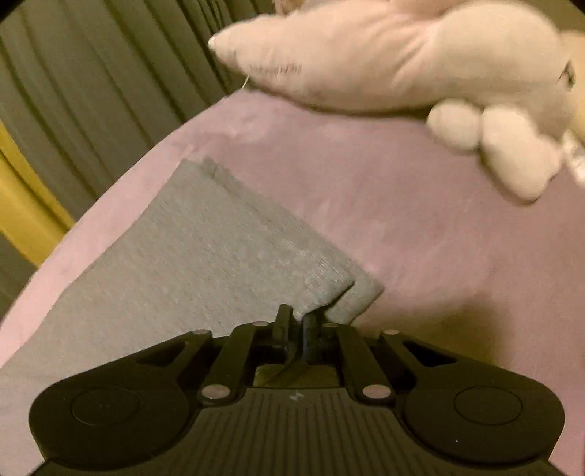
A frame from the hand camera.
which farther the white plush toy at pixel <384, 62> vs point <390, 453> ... The white plush toy at pixel <384, 62>.
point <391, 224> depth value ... 17.7 centimeters.
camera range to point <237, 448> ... 3.9 centimeters.
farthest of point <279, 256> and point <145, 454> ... Point <279, 256>.
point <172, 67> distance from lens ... 86.8 centimeters.
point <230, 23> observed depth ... 89.1 centimeters.
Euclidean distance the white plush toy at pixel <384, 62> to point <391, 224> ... 15.5 centimeters.
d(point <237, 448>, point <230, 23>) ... 139.7 centimeters.
